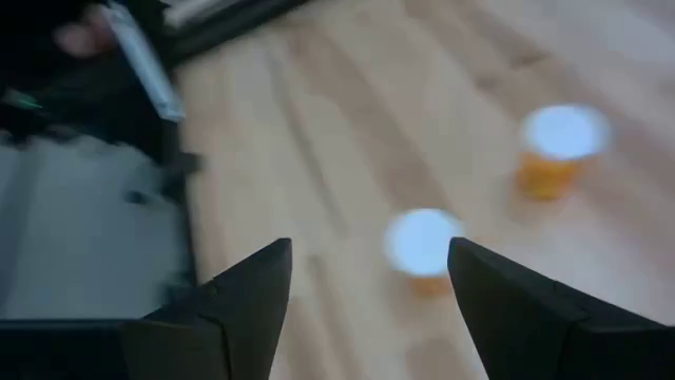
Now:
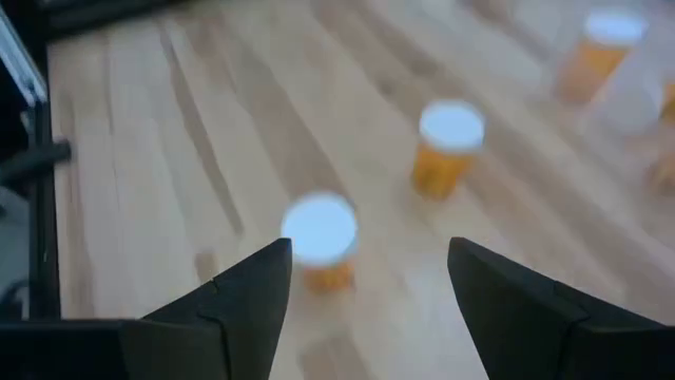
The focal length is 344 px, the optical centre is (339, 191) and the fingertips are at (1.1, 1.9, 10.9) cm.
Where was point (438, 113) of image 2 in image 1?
[543, 119]
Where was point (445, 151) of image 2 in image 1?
[553, 159]
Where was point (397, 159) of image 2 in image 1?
[498, 162]
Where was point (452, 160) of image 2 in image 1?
[563, 166]
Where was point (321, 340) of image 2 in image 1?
[423, 340]
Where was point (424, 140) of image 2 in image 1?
[529, 148]
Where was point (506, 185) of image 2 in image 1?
[628, 187]
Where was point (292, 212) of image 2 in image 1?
[395, 221]
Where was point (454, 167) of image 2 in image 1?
[565, 172]
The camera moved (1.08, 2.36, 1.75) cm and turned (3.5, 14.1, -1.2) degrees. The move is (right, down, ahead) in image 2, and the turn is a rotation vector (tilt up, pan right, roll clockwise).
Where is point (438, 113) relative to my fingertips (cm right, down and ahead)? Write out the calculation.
In image 1: (543, 119)
Lens distortion: small
Corrected for the turn = (543, 119) rotated by (-3.5, -14.1, 1.2) degrees = (441, 150)
Shift in y = 150 - 113 = 37 px
Pixels from centre = 150 - 191 = -41 px
Depth = (focal length * move down - pixels from centre * move ahead) / shift = (344 * 2.36 - (-41) * 1.75) / 37 = (811.84 - (-71.75)) / 37 = 883.59 / 37 = 23.9 cm
Right of the camera = (x - centre x) * depth / focal length = (438 - 339) * 23.9 / 344 = 6.9 cm
Down from the camera = (y - centre y) * depth / focal length = (113 - 191) * 23.9 / 344 = -5.4 cm
From the fingertips = (right, down, depth) - fingertips = (6.9, -5.4, 23.9) - (1.1, 1.9, 10.9) = (5.8, -7.3, 13.0) cm
Would closing now pinch that exact spot? no
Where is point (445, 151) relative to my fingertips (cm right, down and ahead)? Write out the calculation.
In image 1: (553, 159)
Lens distortion: small
Corrected for the turn = (553, 159) rotated by (-3.5, -14.1, 1.2) degrees = (449, 186)
Shift in y = 186 - 151 = 35 px
Pixels from centre = 186 - 191 = -5 px
Depth = (focal length * move down - pixels from centre * move ahead) / shift = (344 * 2.36 - (-5) * 1.75) / 35 = (811.84 - (-8.75)) / 35 = 820.59 / 35 = 23.4 cm
Right of the camera = (x - centre x) * depth / focal length = (445 - 339) * 23.4 / 344 = 7.2 cm
Down from the camera = (y - centre y) * depth / focal length = (151 - 191) * 23.4 / 344 = -2.7 cm
From the fingertips = (right, down, depth) - fingertips = (7.2, -2.7, 23.4) - (1.1, 1.9, 10.9) = (6.1, -4.6, 12.5) cm
Would closing now pinch that exact spot? no
